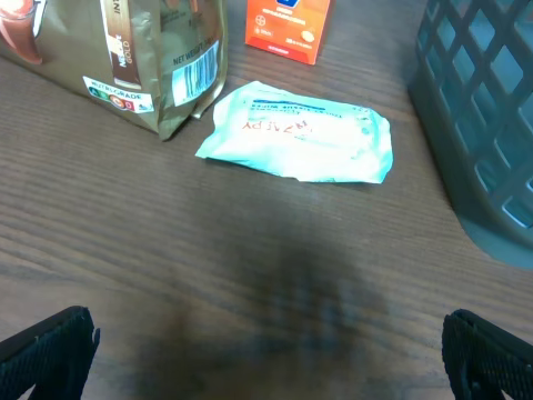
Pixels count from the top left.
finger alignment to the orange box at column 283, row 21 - Right: 1 centimetre, up: 7 centimetres
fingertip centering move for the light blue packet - Right: 3 centimetres, up: 0 centimetres
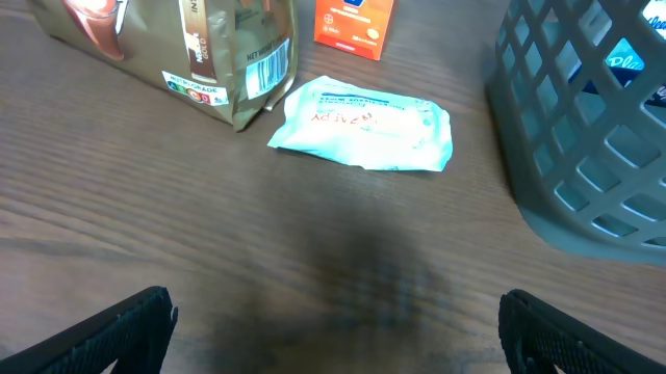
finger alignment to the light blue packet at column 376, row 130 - Right: 3 centimetres, up: 0 centimetres
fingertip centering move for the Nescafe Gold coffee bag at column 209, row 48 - Left: 7 centimetres, up: 6 centimetres
